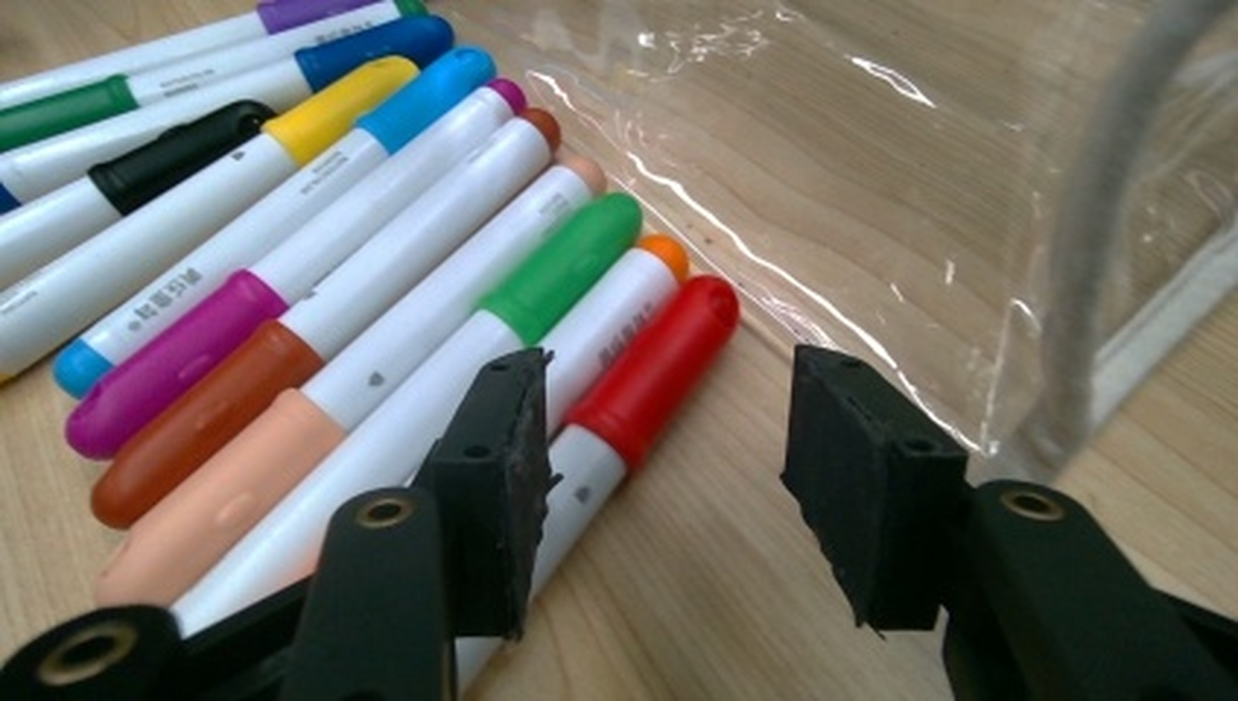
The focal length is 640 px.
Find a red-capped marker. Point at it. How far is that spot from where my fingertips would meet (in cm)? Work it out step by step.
Where the fingertips would meet: at (668, 387), depth ~ 11.2 cm
Red-capped marker: at (620, 416), depth ~ 12.4 cm
Ahead = object depth - fingertip depth = 12.4 - 11.2 = 1.2 cm
Right of the fingertips ~ -0.8 cm
Down from the fingertips ~ 0.6 cm
Distance = sqrt(ahead**2 + right**2 + down**2) = sqrt(1.2**2 + (-0.8)**2 + 0.6**2) = 1.6 cm
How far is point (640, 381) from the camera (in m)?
0.128
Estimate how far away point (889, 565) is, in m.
0.070
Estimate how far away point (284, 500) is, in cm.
11.6
